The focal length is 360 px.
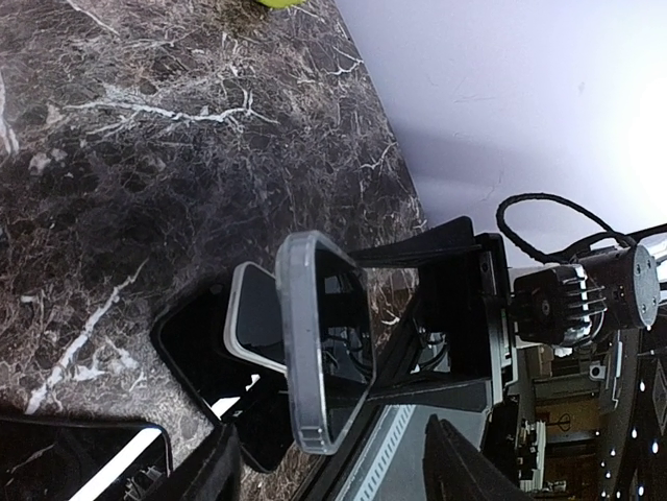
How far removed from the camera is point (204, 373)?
22.7 centimetres

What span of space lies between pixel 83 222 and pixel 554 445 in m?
6.345

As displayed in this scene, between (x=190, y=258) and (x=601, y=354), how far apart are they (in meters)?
0.939

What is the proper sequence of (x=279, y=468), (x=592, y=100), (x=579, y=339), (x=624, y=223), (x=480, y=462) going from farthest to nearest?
(x=624, y=223), (x=592, y=100), (x=279, y=468), (x=579, y=339), (x=480, y=462)

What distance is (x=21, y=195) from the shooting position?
0.155 meters

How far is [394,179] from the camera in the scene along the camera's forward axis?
0.608 m

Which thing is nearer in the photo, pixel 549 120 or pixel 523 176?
pixel 549 120

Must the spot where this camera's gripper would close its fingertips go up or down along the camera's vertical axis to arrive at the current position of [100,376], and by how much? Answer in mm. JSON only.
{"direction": "down", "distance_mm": 21}

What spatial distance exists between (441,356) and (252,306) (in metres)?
0.447

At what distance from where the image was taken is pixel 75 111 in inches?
7.42

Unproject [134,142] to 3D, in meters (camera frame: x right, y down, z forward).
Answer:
(-0.138, -0.080, 0.227)

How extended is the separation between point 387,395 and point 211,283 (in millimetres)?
153

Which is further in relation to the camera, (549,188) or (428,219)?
(428,219)

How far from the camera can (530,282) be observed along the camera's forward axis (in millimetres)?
161

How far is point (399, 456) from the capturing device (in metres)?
0.437

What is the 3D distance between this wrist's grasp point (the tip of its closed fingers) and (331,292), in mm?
54

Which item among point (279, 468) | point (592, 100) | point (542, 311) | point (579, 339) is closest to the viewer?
point (579, 339)

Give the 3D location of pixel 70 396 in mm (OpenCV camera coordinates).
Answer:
(-147, 83, 158)

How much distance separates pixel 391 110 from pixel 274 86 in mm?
403

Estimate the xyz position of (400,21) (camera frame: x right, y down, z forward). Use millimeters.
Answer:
(156, -474, 621)

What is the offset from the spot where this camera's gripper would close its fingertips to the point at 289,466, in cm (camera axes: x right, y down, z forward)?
(-3.5, 13.8, 19.0)

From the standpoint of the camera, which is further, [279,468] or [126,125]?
[279,468]

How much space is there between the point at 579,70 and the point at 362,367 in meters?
0.692

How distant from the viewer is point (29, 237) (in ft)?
0.515

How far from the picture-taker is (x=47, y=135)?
0.171m

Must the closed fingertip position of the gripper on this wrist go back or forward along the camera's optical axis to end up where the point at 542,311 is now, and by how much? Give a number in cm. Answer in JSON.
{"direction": "forward", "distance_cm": 5.7}

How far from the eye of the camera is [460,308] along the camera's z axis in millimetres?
222
